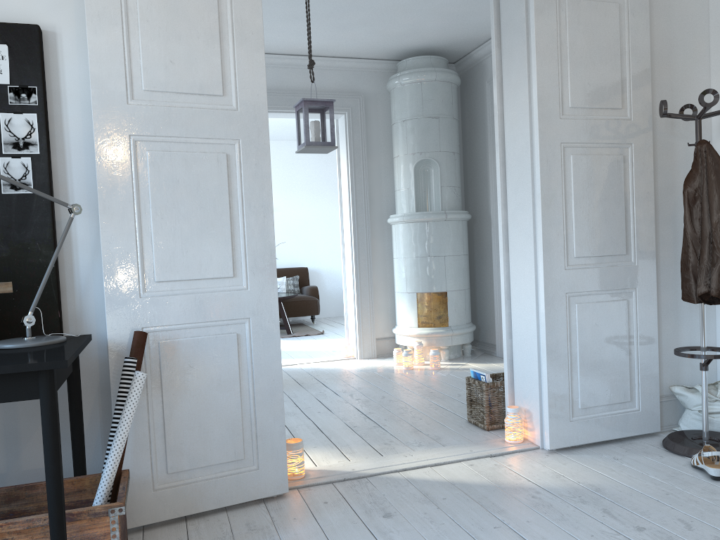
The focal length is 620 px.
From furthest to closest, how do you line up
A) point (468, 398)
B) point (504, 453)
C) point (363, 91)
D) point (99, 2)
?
point (363, 91)
point (468, 398)
point (504, 453)
point (99, 2)

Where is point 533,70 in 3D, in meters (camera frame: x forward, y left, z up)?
(2.94, -0.82, 0.99)

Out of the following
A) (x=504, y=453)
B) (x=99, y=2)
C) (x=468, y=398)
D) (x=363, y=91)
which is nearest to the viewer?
(x=99, y=2)

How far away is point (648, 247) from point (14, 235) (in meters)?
2.85

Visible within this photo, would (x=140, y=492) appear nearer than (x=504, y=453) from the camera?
Yes

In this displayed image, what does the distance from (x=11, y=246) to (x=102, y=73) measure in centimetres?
71

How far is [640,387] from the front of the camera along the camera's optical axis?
10.3 feet

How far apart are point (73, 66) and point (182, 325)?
42.4 inches

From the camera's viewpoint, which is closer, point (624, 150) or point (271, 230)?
point (271, 230)

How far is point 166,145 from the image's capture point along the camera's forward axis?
237 cm

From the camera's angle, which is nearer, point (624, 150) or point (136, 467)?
point (136, 467)

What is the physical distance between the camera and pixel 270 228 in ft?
8.40

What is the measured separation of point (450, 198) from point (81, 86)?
3714mm

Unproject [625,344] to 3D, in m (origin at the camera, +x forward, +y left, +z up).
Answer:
(3.11, -1.33, -0.31)

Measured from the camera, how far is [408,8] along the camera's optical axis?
4659mm

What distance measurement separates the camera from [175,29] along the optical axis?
2.37m

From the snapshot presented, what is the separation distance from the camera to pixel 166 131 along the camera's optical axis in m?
2.37

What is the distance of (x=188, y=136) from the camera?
2.40 metres

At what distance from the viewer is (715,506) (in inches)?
91.8

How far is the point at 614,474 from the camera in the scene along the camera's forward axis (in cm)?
270

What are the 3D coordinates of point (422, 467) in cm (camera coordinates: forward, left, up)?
(290, -29, -86)

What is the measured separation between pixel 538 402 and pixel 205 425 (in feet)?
5.30

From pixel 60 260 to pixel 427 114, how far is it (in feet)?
12.6
